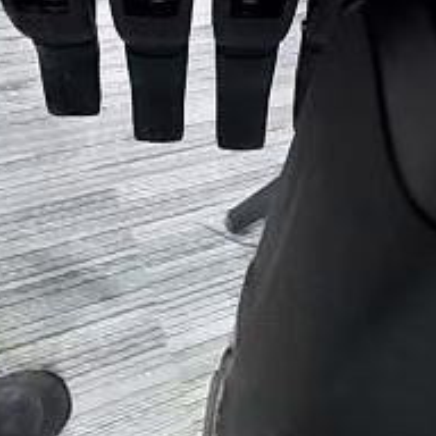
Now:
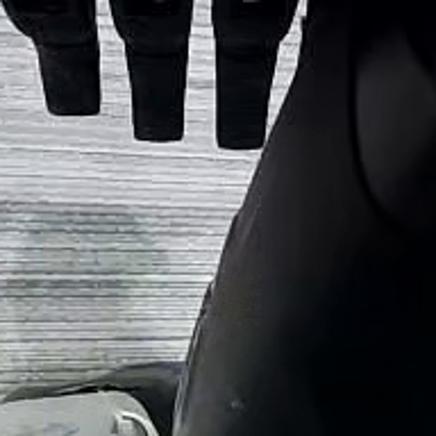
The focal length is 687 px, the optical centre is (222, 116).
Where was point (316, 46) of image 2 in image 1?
on the gripper
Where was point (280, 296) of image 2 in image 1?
on the gripper
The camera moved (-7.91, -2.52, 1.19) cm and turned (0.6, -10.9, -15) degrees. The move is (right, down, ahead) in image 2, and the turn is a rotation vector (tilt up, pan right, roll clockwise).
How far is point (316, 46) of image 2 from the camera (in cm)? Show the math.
Match in image 1: it moves with the camera, so can't triangulate
Estimated depth ~ 6.6 cm
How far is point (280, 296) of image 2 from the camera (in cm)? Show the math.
Match in image 1: it moves with the camera, so can't triangulate
Estimated depth ~ 7.5 cm
